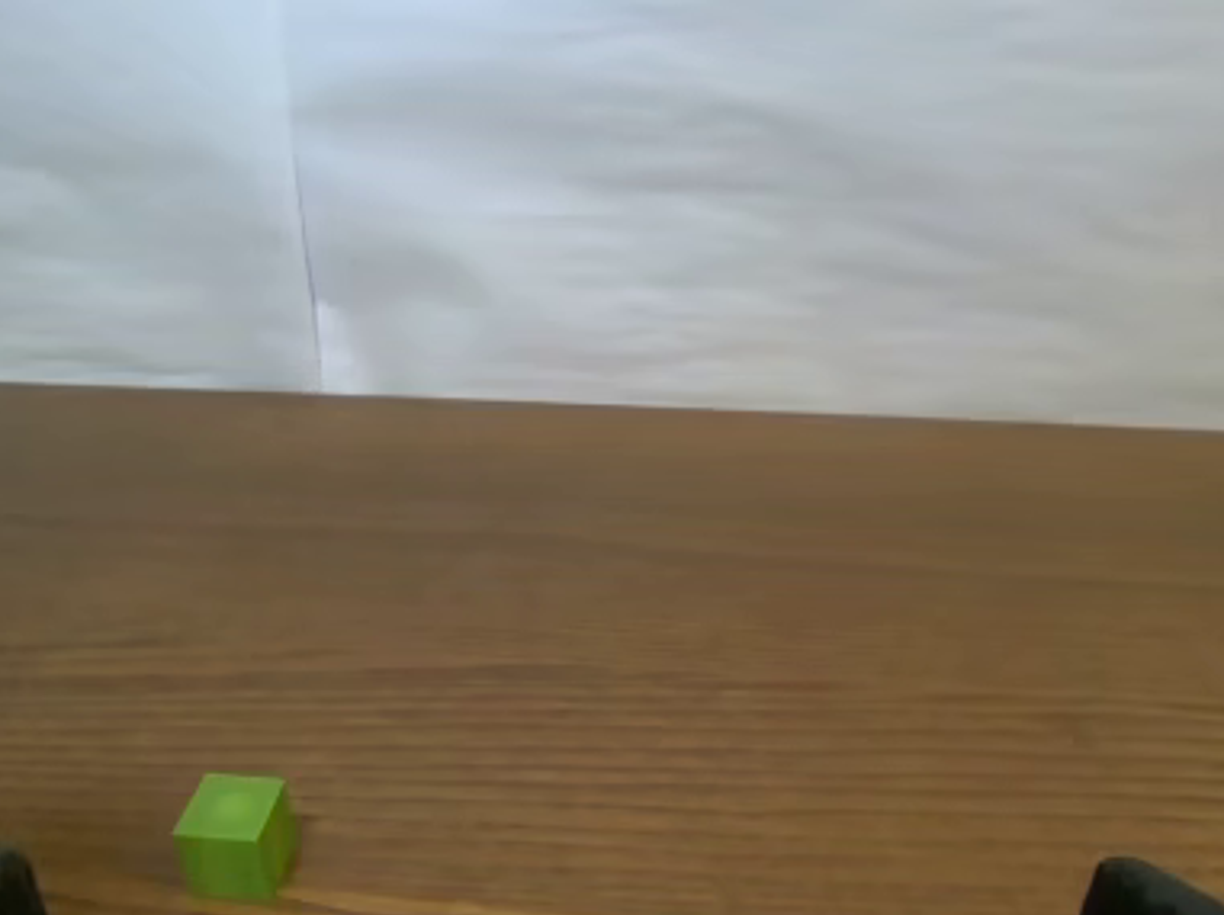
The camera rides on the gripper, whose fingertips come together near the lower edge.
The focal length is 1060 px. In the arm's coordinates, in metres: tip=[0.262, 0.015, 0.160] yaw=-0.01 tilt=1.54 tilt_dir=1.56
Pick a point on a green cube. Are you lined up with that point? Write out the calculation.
Green cube: pixel (236, 839)
Where the gripper would land, going straight down: below the picture
Gap right in the picture ≈ -0.097 m
Gap up in the picture ≈ 0.153 m
Picture right, in the arm's axes = (cos(yaw), sin(yaw)) = (cos(-0.01), sin(-0.01)) = (1.000, -0.010)
Picture up, in the arm's axes = (-sin(yaw), cos(yaw)) = (0.010, 1.000)
Move = gap right × picture right + gap up × picture up = -0.097 × (1.000, -0.010) + 0.153 × (0.010, 1.000) = (-0.095, 0.154) m
New position = tip + move = (0.262, 0.015) + (-0.095, 0.154) = (0.167, 0.169) m
Distance to move = √((-0.095)² + 0.154²) = 0.181 m
Lined up (within 0.02 m)? 0.181 ≥ 0.02, so no
